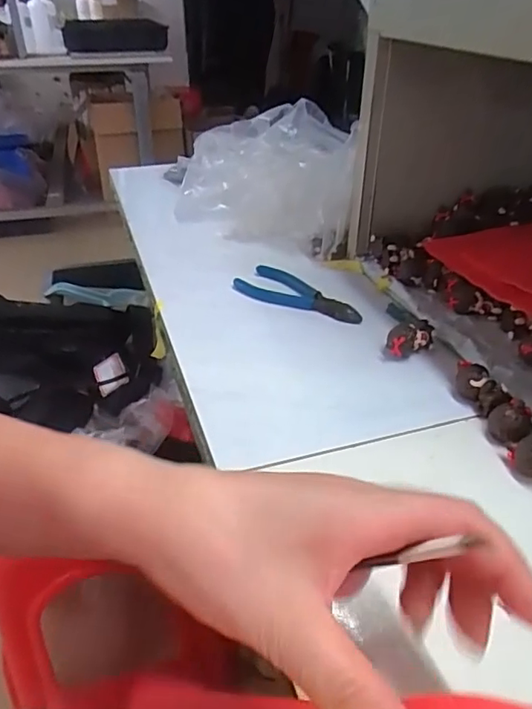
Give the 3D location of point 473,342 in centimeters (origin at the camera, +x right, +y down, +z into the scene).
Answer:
(16.0, -0.9, 42.9)

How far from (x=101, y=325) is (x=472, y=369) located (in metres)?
0.48

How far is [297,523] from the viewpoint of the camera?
0.621ft

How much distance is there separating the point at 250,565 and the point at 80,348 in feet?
1.88

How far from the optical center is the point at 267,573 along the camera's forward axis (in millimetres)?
181

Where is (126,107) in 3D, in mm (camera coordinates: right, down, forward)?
(-666, -1182, 2660)

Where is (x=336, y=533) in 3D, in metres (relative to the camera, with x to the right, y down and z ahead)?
(0.024, 0.061, 0.190)

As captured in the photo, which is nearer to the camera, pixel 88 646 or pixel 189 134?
pixel 88 646

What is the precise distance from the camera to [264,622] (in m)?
0.18

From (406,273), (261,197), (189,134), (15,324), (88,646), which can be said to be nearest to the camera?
(406,273)

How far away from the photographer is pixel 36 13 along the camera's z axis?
7.711 ft

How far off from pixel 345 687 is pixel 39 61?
2662 millimetres

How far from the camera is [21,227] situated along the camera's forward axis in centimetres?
265.7

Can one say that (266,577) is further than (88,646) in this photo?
No

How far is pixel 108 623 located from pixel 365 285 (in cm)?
88.0

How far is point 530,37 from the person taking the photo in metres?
0.43

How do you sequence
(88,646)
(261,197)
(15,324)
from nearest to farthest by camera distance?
(261,197), (15,324), (88,646)

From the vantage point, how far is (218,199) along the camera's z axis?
0.67 m

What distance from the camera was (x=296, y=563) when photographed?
7.27 inches

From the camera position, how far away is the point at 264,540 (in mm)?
185

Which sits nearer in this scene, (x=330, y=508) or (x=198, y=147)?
(x=330, y=508)

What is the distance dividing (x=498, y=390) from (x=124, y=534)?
276mm

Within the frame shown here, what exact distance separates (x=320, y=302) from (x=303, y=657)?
0.36 m
